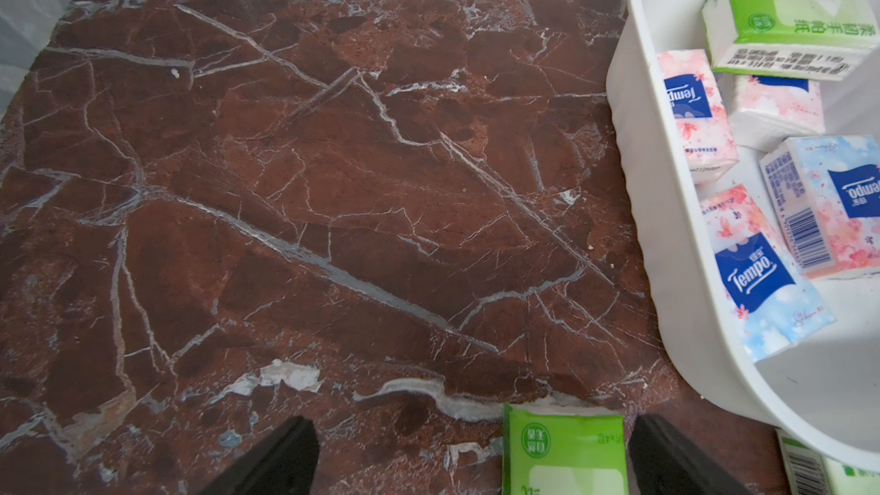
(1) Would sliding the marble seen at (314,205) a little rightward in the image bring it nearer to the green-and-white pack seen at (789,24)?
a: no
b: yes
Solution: b
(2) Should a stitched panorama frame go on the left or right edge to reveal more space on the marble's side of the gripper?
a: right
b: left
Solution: b
